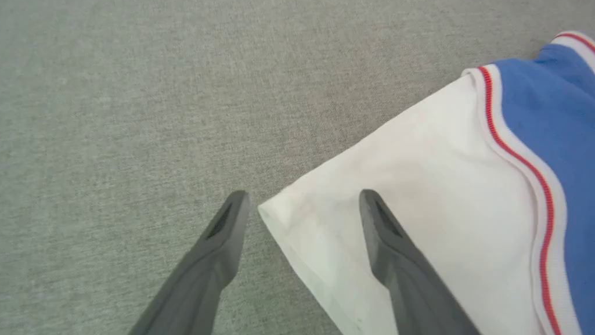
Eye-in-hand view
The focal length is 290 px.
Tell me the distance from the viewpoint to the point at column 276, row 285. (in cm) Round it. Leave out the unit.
12
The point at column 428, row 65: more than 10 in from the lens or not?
nope
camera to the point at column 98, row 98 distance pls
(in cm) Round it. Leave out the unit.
15
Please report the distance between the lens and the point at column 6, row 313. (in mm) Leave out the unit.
116
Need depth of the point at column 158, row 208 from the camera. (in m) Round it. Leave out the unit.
0.13
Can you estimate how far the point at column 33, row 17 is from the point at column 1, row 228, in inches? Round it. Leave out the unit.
6
